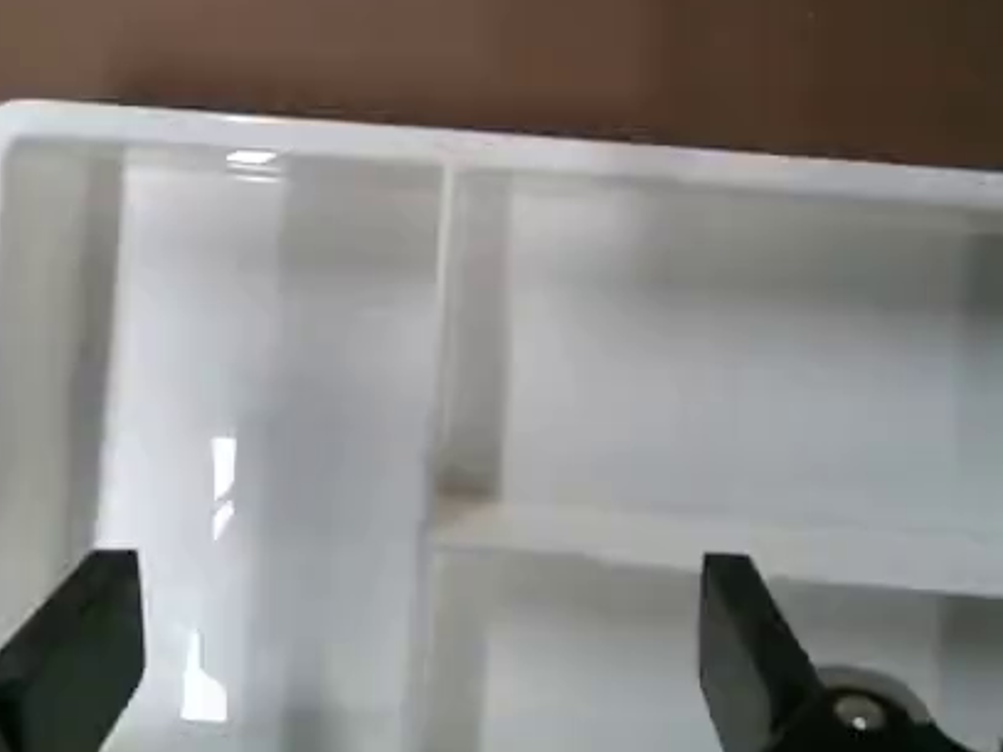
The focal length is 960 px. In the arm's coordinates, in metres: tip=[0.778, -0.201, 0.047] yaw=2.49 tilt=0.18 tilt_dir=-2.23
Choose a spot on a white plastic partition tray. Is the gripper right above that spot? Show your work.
White plastic partition tray: at (420, 405)
Where the gripper would land: (438, 522)
Error right in the image ≈ -0.005 m
Error up in the image ≈ 0.023 m
Image right, in the arm's axes = (cos(yaw), sin(yaw)) = (cos(2.49), sin(2.49)) = (-0.795, 0.606)
Image up, in the arm's axes = (-sin(yaw), cos(yaw)) = (-0.606, -0.795)
Move = error right · image right + error up · image up = -0.005 · (-0.795, 0.606) + 0.023 · (-0.606, -0.795) = (-0.010, -0.021) m
Target = tip + move = (0.778, -0.201) + (-0.010, -0.021) = (0.768, -0.222) m
Distance to move = √((-0.010)² + (-0.021)²) = 0.023 m
Lined up (within 0.02 m)? 0.023 ≥ 0.02, so no
